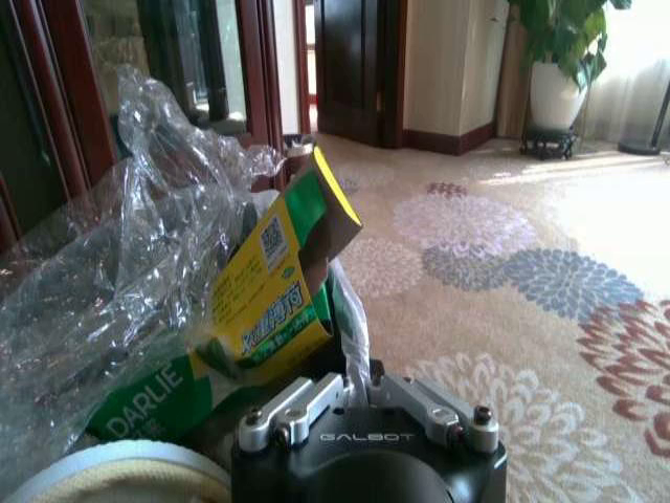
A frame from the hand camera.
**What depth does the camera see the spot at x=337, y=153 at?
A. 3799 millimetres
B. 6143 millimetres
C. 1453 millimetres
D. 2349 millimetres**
D

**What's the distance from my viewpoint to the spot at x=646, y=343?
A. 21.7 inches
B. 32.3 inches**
B

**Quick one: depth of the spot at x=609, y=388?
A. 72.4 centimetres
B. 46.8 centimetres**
A

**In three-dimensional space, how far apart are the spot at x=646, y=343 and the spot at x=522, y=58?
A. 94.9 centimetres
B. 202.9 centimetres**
B

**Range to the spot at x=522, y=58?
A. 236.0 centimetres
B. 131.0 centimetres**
A

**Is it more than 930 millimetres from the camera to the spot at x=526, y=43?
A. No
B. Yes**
B

